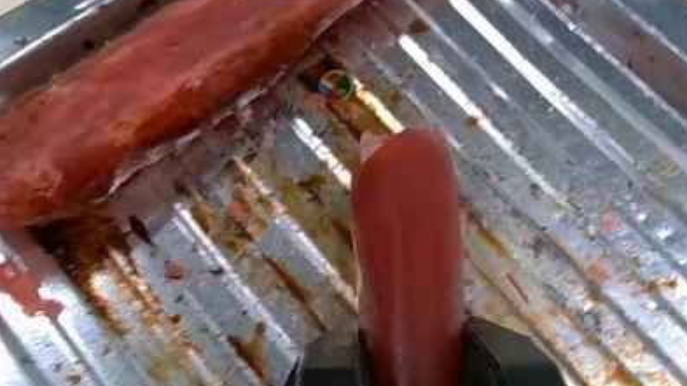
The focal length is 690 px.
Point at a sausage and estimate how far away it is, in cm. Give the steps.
Location: (76, 137)
Edges: (157, 13), (221, 115)
Size in pixels = sqrt((221 - 157)^2 + (115 - 13)^2) = 120 px
Actual size ≈ 1.8 cm
Depth = focal length * actual size / size in pixels = 690 * 1.8 / 120 = 10.3 cm
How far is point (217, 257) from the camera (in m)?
0.116
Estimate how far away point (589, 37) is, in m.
0.127
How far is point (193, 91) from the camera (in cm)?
10.8
